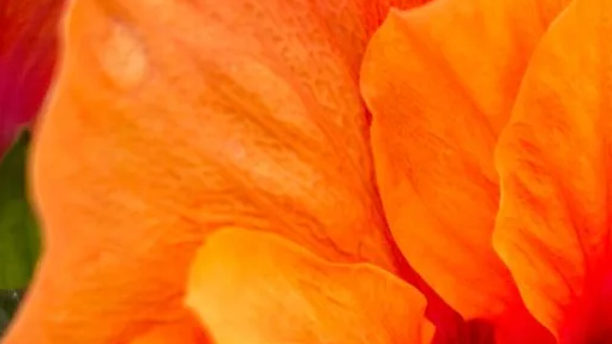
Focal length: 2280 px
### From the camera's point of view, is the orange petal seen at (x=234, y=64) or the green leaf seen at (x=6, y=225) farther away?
the green leaf

